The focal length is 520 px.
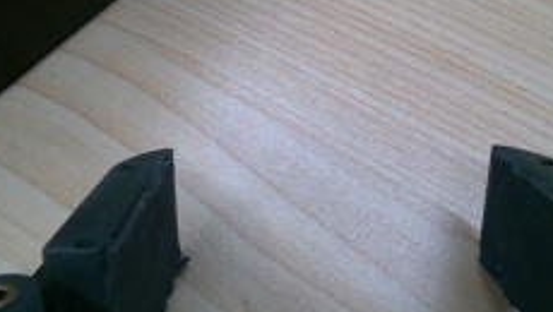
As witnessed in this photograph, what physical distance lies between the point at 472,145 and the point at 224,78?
0.061 meters

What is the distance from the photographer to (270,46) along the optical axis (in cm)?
13.4

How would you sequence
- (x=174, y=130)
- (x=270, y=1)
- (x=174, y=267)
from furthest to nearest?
1. (x=270, y=1)
2. (x=174, y=130)
3. (x=174, y=267)

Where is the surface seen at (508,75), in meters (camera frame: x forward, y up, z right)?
(0.128, 0.020, 0.057)

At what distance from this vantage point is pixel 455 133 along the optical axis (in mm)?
120

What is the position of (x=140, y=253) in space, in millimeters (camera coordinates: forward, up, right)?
(71, -13, -18)

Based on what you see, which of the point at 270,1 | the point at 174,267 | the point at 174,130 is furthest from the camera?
the point at 270,1

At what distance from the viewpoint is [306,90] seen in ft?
0.414

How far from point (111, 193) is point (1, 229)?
0.164 ft

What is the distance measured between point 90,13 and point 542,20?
12.0 centimetres

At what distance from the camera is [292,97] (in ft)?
0.411

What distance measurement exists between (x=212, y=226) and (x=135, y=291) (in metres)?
0.040

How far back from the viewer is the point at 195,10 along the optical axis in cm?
14.0

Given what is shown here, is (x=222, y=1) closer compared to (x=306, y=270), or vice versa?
(x=306, y=270)

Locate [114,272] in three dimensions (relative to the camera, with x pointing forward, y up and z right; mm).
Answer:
(62, -14, -19)

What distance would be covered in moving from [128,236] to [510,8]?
120 mm

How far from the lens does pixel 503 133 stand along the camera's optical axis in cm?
11.9

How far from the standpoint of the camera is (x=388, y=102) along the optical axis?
0.124 meters

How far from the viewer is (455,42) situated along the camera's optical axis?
0.438 feet

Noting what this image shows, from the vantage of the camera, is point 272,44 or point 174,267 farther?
point 272,44

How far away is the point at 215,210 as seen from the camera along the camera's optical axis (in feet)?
0.365
